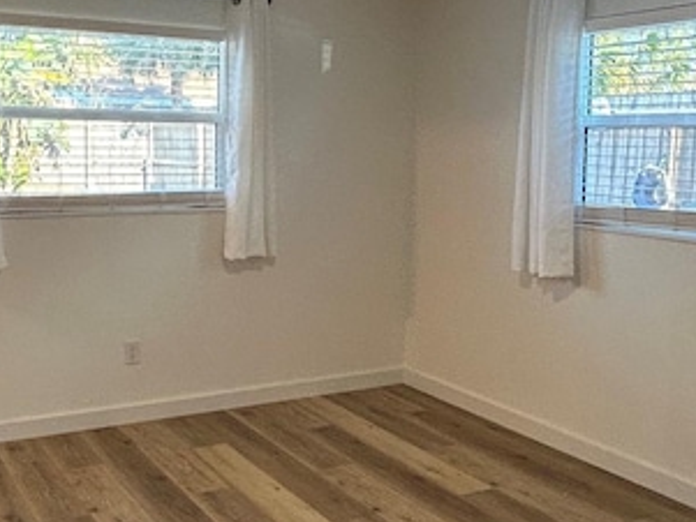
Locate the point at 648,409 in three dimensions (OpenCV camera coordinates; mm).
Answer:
(1262, 623, 3830)

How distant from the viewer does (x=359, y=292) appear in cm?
509

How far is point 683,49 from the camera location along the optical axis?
11.8 feet

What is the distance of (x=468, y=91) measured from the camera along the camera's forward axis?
4687 millimetres

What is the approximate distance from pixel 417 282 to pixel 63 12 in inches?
94.8

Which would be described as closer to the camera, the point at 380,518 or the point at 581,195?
the point at 380,518

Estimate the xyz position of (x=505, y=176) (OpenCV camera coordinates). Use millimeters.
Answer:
(787, -426, 4500)

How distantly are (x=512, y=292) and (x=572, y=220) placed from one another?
598 mm

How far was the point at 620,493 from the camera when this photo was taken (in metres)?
3.76

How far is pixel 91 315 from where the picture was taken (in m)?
4.33

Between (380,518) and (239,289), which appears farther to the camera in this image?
(239,289)

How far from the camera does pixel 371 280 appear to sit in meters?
5.12

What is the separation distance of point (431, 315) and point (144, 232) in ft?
5.53

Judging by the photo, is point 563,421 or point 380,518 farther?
point 563,421

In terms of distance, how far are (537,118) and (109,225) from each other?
2.08 meters

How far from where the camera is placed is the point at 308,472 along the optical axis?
389cm

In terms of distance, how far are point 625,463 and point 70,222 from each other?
273 centimetres

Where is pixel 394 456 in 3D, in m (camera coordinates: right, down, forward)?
(0.21, 0.88, 4.11)

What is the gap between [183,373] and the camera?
462 cm

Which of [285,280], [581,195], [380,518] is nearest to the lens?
[380,518]

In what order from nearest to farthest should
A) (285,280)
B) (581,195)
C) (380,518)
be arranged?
1. (380,518)
2. (581,195)
3. (285,280)

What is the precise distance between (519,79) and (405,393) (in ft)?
6.11

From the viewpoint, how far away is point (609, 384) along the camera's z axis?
4012mm
